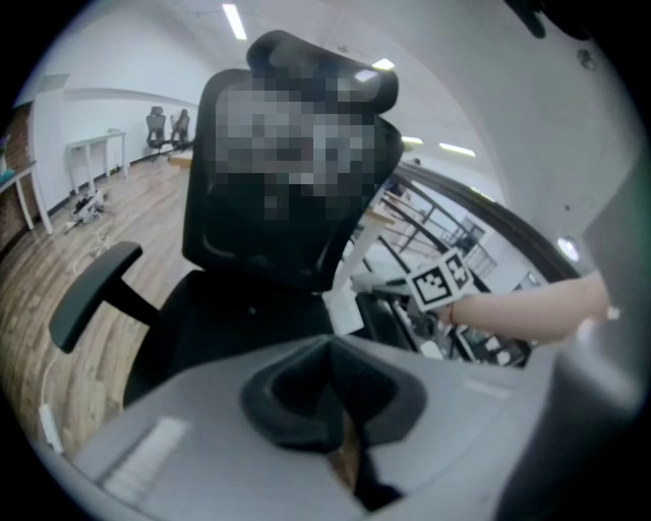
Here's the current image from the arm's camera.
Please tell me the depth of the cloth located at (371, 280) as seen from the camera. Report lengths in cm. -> 36.1 cm
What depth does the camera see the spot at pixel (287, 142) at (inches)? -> 11.4 in
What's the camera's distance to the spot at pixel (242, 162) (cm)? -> 28.3 cm
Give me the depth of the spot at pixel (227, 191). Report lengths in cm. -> 30.1 cm
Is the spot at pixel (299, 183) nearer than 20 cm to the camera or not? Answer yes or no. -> no
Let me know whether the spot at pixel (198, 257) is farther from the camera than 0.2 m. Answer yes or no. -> yes
